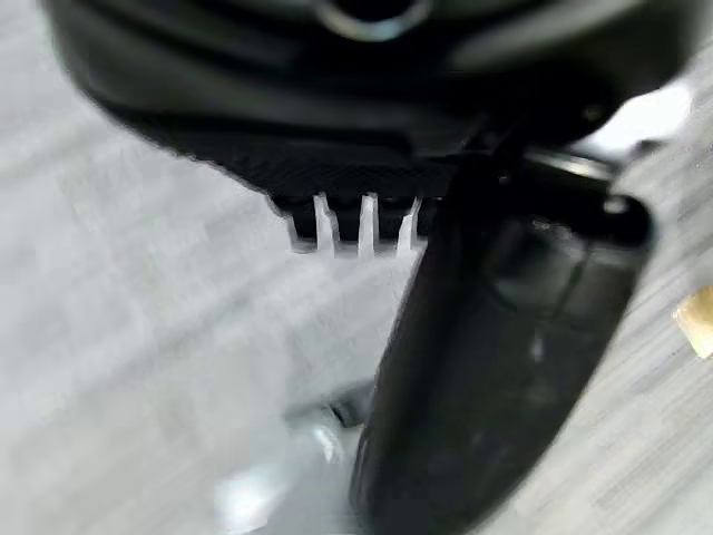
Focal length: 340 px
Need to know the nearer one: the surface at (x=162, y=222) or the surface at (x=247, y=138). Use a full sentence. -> Of the surface at (x=247, y=138) and the surface at (x=162, y=222), the one nearer the lens is the surface at (x=247, y=138).
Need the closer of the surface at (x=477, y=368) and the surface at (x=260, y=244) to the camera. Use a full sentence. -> The nearer to the camera, of the surface at (x=477, y=368) and the surface at (x=260, y=244), is the surface at (x=477, y=368).
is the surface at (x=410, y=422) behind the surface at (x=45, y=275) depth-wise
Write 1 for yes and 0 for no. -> 0
